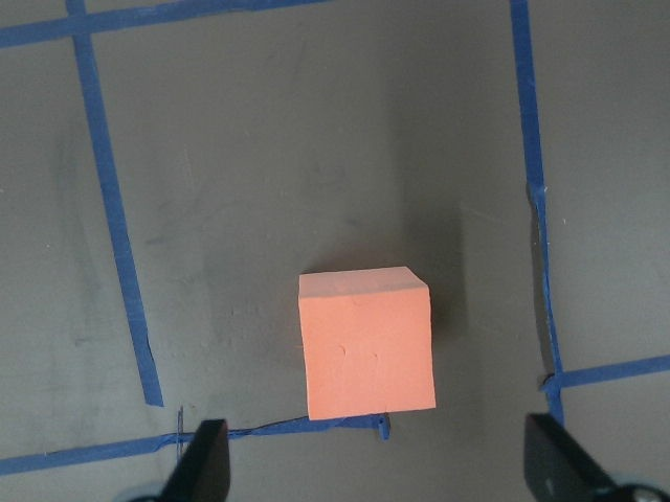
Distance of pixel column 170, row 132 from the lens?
10.4 inches
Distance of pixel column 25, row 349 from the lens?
10.9 inches
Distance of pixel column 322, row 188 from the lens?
10.7 inches
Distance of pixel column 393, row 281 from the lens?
9.5 inches
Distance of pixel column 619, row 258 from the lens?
11.3 inches
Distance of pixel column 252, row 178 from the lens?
10.6 inches
